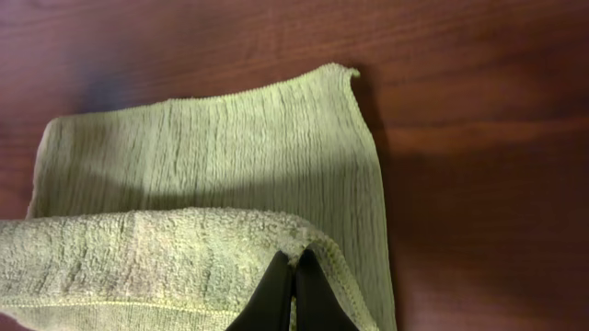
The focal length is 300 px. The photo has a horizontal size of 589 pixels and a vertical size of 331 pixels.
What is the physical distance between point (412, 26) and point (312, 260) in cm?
16.6

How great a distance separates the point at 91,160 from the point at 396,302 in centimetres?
24.3

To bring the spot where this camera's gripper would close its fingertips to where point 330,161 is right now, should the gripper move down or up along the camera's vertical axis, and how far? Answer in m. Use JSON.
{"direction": "up", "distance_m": 0.037}

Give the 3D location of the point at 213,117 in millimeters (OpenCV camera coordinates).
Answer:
(-56, -33, 211)

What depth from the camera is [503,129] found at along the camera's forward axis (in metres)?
0.151

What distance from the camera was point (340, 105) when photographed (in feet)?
0.591

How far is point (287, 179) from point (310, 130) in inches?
1.32

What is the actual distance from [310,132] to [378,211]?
0.200ft

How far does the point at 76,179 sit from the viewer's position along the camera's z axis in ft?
0.780

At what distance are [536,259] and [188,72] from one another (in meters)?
0.249

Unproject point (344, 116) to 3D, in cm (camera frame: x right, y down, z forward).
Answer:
(3.1, -2.8, 17.8)

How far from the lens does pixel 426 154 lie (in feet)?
0.527

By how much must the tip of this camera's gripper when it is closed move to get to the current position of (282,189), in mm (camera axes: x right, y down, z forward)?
(-5, -19, 86)

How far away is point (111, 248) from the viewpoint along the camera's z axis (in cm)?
15.9

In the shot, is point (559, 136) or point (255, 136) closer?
point (559, 136)

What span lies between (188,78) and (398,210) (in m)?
0.185

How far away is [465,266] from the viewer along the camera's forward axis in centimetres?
14.1

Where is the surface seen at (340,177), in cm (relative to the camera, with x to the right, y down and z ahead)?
(2.7, 0.8, 17.1)

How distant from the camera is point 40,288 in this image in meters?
0.164

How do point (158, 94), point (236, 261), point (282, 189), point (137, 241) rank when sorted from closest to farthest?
point (236, 261)
point (137, 241)
point (282, 189)
point (158, 94)

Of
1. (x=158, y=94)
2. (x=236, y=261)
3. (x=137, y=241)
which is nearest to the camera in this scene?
(x=236, y=261)

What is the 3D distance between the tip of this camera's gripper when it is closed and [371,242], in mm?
75

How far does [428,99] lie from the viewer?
0.551 feet

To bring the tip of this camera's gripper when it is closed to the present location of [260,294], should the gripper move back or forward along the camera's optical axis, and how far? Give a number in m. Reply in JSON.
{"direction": "back", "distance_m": 0.030}

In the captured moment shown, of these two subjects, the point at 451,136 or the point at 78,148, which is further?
the point at 78,148

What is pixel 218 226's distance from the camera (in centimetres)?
14.3
